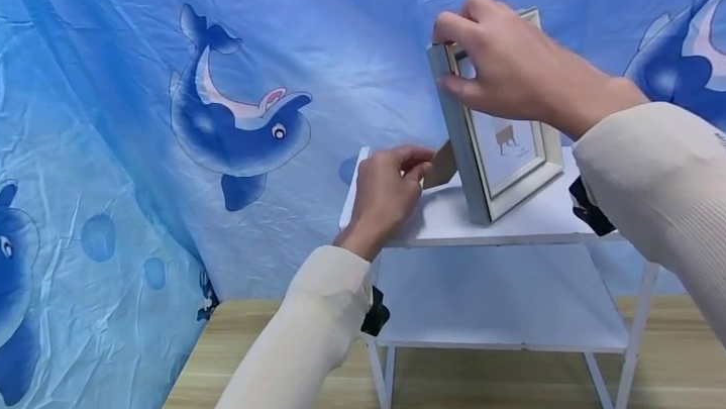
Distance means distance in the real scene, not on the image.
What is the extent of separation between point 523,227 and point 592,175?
18.8 cm

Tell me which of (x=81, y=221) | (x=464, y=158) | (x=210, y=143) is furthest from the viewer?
(x=210, y=143)

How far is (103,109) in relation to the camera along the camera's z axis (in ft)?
2.371

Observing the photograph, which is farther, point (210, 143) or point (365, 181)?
point (210, 143)

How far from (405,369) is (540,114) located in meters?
0.531

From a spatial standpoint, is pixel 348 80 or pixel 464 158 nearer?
pixel 464 158

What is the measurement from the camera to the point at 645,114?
27.7cm

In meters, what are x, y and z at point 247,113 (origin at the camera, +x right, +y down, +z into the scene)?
(-0.171, -0.150, 0.679)

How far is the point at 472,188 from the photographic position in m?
0.462

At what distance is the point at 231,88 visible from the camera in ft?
2.161

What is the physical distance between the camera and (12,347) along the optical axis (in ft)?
1.613

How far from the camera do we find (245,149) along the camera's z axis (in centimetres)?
71.6

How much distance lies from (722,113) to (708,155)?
48.1 centimetres

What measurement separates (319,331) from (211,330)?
572 millimetres

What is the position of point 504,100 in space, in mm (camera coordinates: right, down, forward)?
(100, -83, 343)

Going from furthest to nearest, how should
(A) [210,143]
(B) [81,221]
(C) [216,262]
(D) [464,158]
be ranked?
(C) [216,262] > (A) [210,143] > (B) [81,221] > (D) [464,158]

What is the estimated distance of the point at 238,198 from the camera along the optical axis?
768mm

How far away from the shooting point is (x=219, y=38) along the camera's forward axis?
614mm

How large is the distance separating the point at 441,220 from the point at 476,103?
6.95 inches

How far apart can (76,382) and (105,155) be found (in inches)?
13.43

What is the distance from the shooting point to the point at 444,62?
409 mm

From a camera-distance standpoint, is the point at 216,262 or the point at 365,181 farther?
the point at 216,262

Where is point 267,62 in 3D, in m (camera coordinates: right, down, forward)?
(-0.129, -0.214, 0.623)
